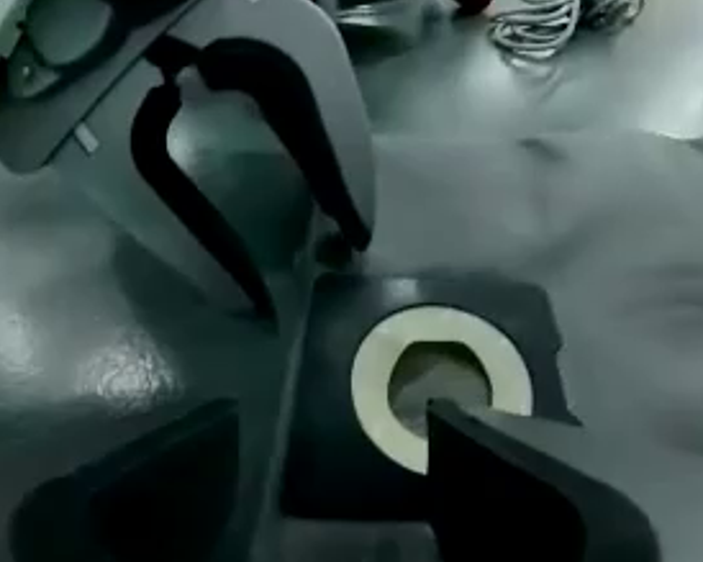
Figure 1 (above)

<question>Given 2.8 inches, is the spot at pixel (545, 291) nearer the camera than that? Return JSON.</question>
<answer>{"estimate": false}</answer>
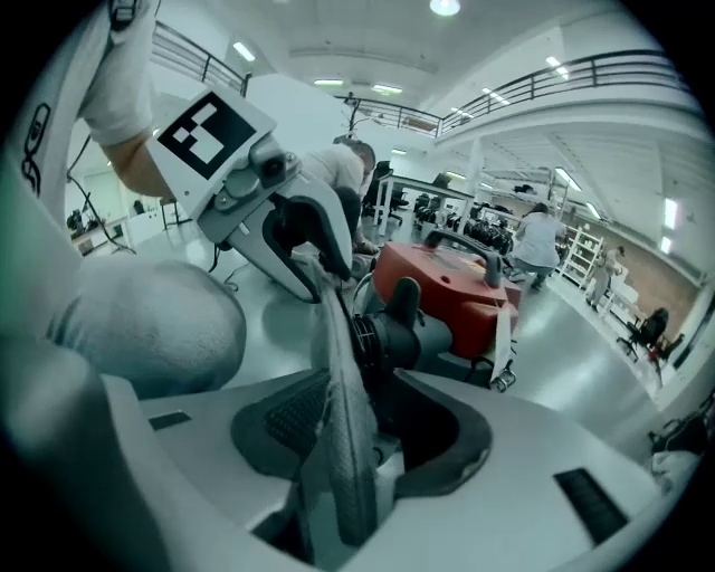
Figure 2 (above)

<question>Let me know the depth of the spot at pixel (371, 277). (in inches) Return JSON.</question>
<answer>{"estimate_in": 11.2}</answer>
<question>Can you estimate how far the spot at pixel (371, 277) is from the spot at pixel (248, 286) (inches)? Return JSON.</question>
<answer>{"estimate_in": 33.0}</answer>
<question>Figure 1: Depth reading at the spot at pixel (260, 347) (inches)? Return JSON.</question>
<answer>{"estimate_in": 6.2}</answer>
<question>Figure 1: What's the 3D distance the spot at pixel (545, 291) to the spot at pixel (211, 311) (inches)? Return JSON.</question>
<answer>{"estimate_in": 5.8}</answer>
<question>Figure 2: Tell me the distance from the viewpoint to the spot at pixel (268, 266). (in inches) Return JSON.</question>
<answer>{"estimate_in": 5.2}</answer>
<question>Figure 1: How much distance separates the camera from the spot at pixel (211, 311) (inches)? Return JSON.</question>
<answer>{"estimate_in": 6.6}</answer>
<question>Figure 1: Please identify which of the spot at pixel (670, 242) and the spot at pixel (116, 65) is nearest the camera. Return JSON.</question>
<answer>{"estimate": "spot at pixel (116, 65)"}</answer>
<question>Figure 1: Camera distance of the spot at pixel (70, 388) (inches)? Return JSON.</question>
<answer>{"estimate_in": 5.9}</answer>
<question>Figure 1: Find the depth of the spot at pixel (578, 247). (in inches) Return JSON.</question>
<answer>{"estimate_in": 6.7}</answer>
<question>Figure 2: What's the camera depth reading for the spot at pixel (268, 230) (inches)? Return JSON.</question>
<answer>{"estimate_in": 5.2}</answer>
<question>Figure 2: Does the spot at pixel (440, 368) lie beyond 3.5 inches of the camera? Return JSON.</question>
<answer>{"estimate": true}</answer>
